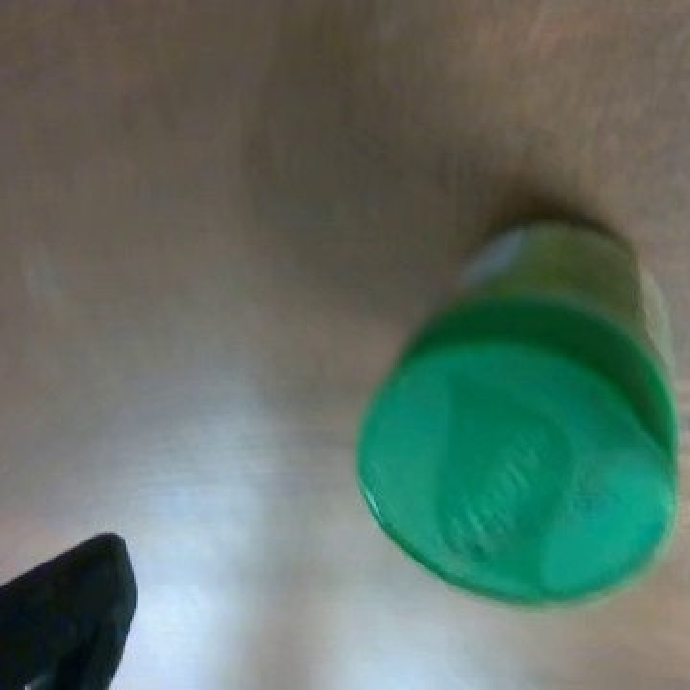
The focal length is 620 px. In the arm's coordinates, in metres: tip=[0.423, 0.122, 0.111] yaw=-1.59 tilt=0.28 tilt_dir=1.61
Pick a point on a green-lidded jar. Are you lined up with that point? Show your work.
Green-lidded jar: at (518, 437)
Spot straight below the gripper: (483, 454)
Offset right in the picture ≈ 0.006 m
Offset up in the picture ≈ 0.004 m
Picture right, in the arm's axes = (cos(yaw), sin(yaw)) = (cos(-1.59), sin(-1.59)) = (-0.019, -1.000)
Picture up, in the arm's axes = (-sin(yaw), cos(yaw)) = (1.000, -0.019)
Move = offset right * picture right + offset up * picture up = 0.006 * (-0.019, -1.000) + 0.004 * (1.000, -0.019) = (0.004, -0.006) m
New position = tip + move = (0.423, 0.122) + (0.004, -0.006) = (0.427, 0.116) m
Distance to move = sqrt(0.004^2 + (-0.006)^2) = 0.007 m
Lined up (within 0.02 m)? 0.007 < 0.02, so yes
